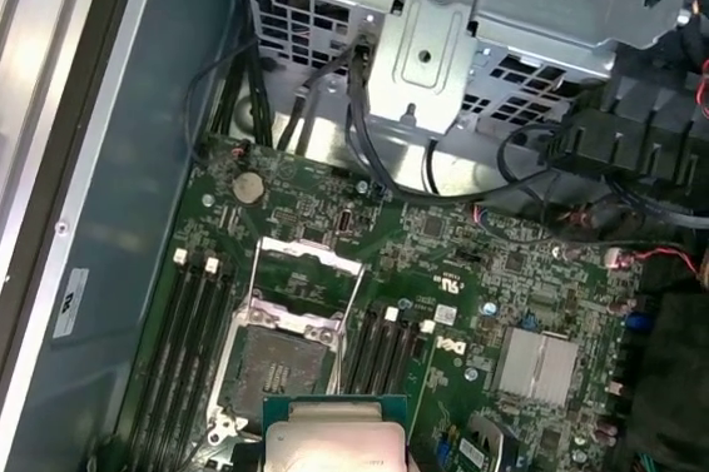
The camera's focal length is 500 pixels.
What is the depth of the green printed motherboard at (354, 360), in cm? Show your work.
Real size ≈ 29.7 cm
Endpoints: (152, 307), (595, 424)
Size in the image = √((595 - 152)² + (424 - 307)²) = 458 px
Distance = focal length × real size / size in the image = 500 × 29.7 / 458 = 32.4 cm
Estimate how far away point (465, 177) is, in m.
0.34
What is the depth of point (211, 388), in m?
0.32
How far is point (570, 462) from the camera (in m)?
0.32
